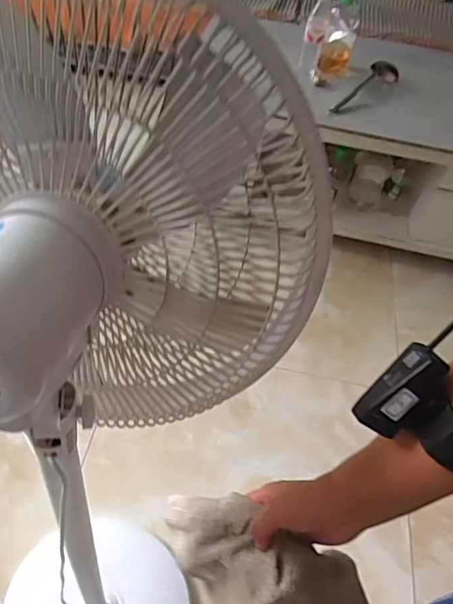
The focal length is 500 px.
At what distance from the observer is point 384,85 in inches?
70.43

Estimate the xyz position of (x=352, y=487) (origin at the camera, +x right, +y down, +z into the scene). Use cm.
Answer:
(10.1, 15.6, 40.8)

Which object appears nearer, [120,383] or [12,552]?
[120,383]

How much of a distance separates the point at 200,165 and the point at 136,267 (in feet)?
0.416

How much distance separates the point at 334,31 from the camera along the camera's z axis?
5.666 feet

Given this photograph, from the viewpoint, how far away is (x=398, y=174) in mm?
1863

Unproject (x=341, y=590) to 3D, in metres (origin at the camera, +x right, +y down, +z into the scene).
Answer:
(0.107, 0.278, 0.461)

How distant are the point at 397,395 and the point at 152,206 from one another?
0.220 metres

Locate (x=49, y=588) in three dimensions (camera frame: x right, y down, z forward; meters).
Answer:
(-0.352, 0.571, 0.894)

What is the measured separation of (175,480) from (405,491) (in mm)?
901

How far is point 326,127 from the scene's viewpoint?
156.4 centimetres

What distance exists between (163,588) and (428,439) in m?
0.825

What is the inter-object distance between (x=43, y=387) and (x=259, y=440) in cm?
110.6

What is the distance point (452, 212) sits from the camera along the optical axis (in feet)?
5.709

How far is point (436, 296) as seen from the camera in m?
1.744

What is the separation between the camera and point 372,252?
188.6cm

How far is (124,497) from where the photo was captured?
1150mm

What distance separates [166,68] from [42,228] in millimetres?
125

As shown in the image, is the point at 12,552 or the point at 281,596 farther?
the point at 12,552

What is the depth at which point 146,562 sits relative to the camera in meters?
0.996
